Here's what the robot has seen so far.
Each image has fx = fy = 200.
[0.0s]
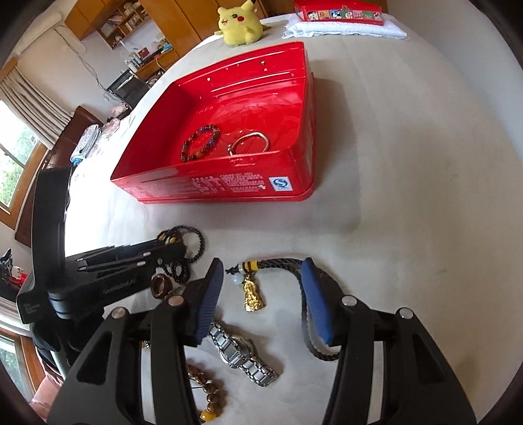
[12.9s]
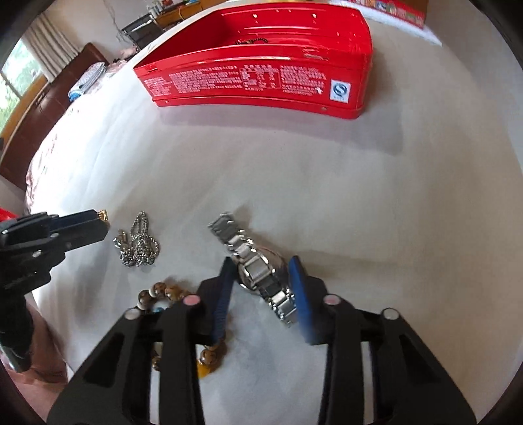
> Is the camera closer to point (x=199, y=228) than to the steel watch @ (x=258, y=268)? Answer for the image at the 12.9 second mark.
no
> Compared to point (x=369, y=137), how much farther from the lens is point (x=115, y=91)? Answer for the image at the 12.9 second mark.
approximately 13.7 cm
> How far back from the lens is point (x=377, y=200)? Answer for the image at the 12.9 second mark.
approximately 12.6 cm
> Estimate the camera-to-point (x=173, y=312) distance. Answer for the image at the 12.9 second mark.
approximately 6.7 cm
